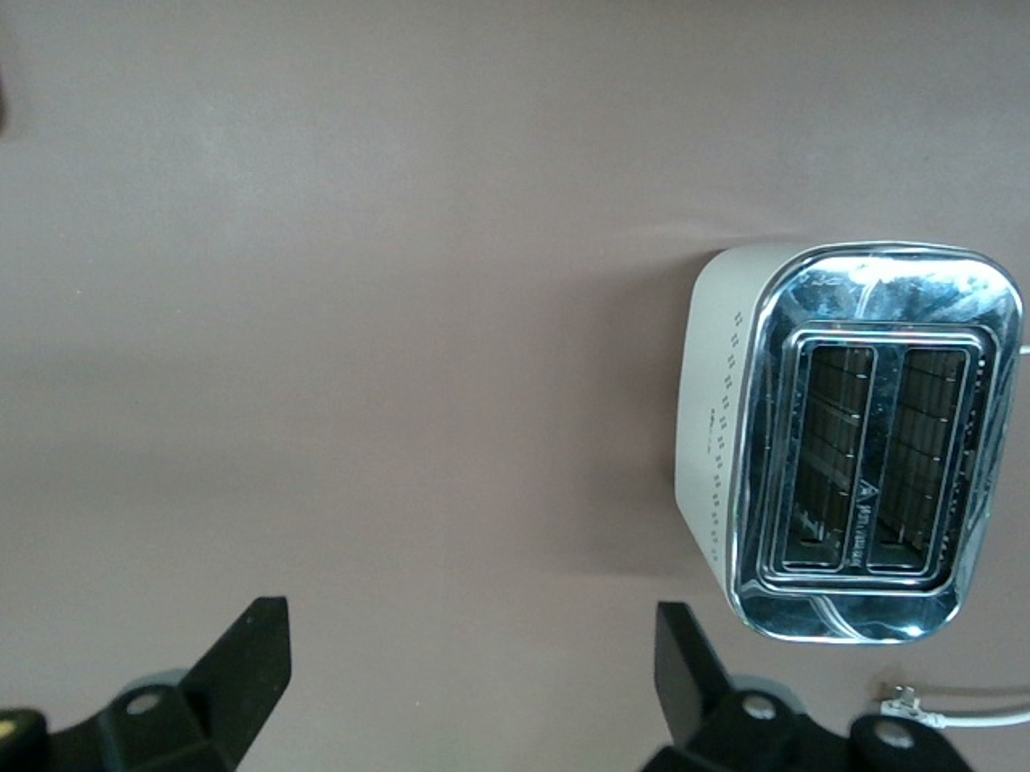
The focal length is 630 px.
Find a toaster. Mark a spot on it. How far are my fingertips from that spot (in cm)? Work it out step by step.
Where the fingertips would meet: pixel (478, 615), depth ≈ 16.4 cm
Toaster: pixel (848, 378), depth ≈ 36.3 cm
Ahead = object depth - fingertip depth = 36.3 - 16.4 = 19.9 cm
Right of the fingertips ≈ 20.4 cm
Down from the fingertips ≈ -6.5 cm
Straight-line distance = sqrt(ahead^2 + right^2 + down^2) = sqrt(19.9^2 + 20.4^2 + (-6.5)^2) = 29.2 cm
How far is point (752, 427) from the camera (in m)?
0.361
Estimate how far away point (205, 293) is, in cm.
52.8
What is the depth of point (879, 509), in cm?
39.1
